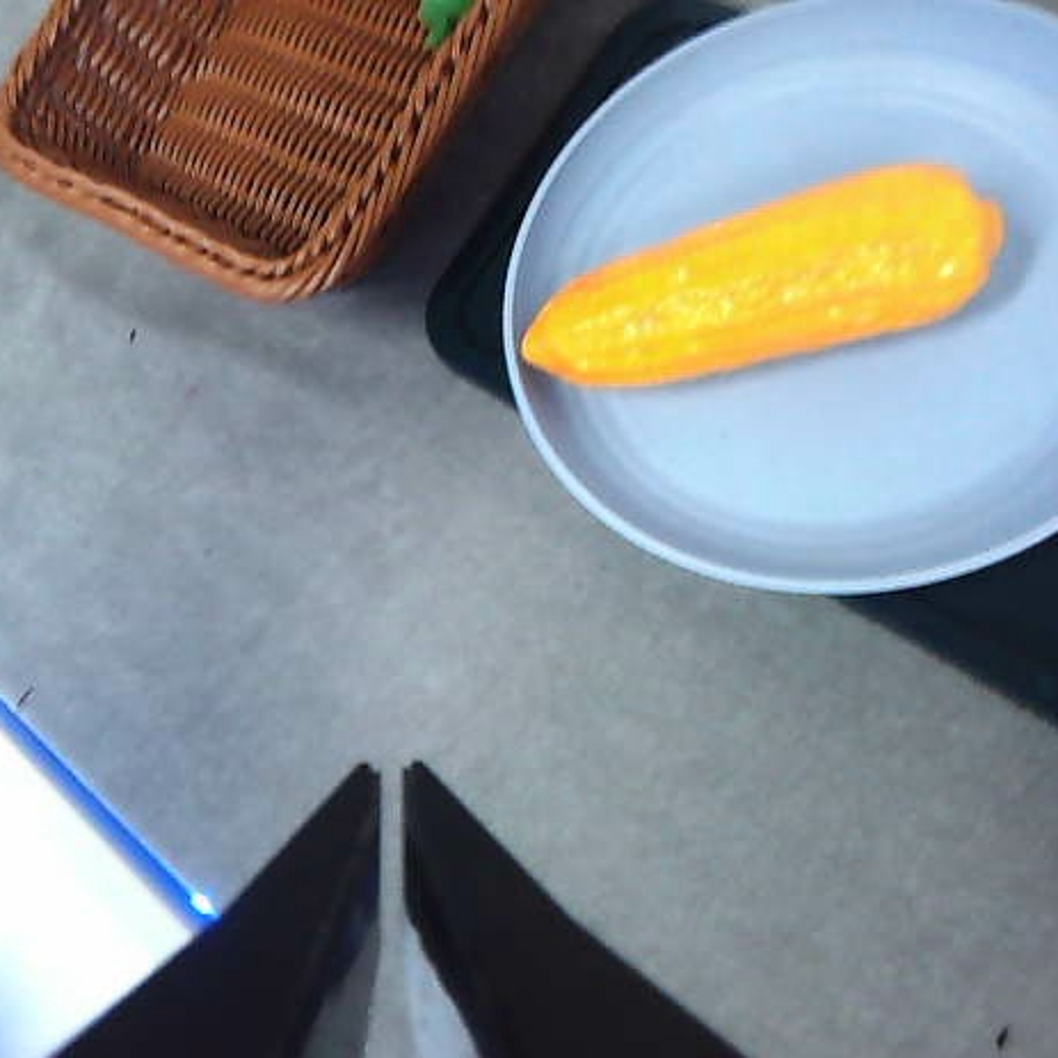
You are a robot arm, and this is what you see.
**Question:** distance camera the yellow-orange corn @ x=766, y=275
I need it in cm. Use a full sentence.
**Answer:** The z-distance from the camera to the yellow-orange corn @ x=766, y=275 is 30.1 cm.

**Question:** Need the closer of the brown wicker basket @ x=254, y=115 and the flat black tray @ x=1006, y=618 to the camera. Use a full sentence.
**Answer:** Depth-wise, of the brown wicker basket @ x=254, y=115 and the flat black tray @ x=1006, y=618, the nearer is the flat black tray.

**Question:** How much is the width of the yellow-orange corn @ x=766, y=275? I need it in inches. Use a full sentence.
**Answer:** The yellow-orange corn @ x=766, y=275 is roughly 1.7 in across.

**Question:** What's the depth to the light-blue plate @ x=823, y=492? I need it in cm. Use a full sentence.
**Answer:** Along the camera's viewing axis, the light-blue plate @ x=823, y=492 is 31.8 cm out.

